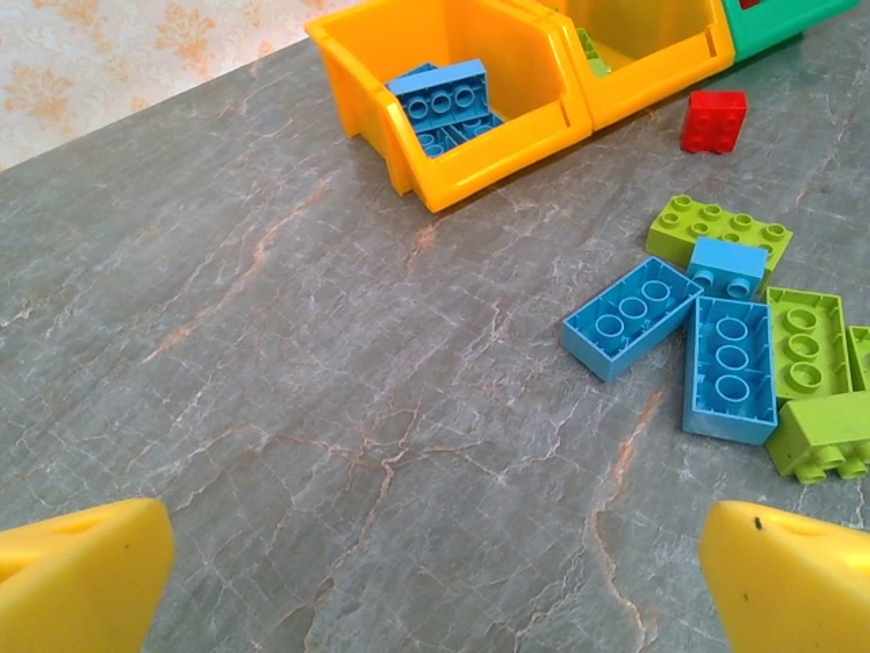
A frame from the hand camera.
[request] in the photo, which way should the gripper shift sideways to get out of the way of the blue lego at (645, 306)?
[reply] Left.
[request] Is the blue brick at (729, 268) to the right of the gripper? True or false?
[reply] True.
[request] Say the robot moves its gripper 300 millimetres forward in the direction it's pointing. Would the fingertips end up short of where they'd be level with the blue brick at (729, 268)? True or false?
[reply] False.
